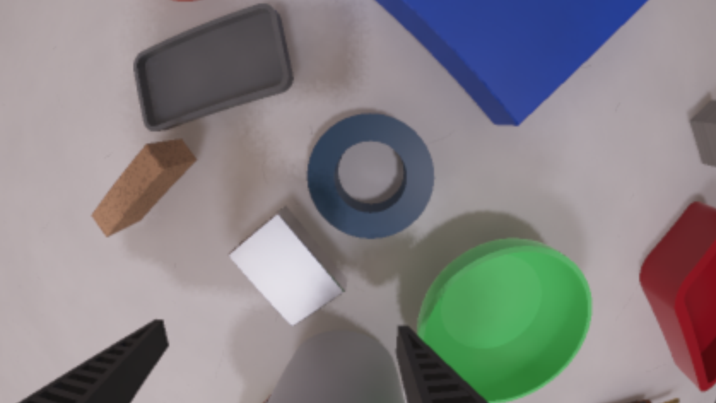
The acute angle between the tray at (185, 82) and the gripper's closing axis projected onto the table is 12 deg.
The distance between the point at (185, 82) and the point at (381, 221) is 124 millimetres.
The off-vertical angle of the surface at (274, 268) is 90 deg.
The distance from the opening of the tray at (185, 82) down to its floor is 8 millimetres.
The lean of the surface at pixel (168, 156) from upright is 0 deg.
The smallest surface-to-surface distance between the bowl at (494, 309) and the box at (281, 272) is 38 millimetres.
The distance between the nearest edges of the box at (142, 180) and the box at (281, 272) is 49 millimetres.
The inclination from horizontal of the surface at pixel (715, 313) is 0 deg.
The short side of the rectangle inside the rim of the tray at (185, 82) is 40 millimetres.
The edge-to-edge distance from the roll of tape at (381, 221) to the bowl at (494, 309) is 25 millimetres.
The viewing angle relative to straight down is 13 deg.
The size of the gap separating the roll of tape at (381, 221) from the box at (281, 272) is 16 millimetres.
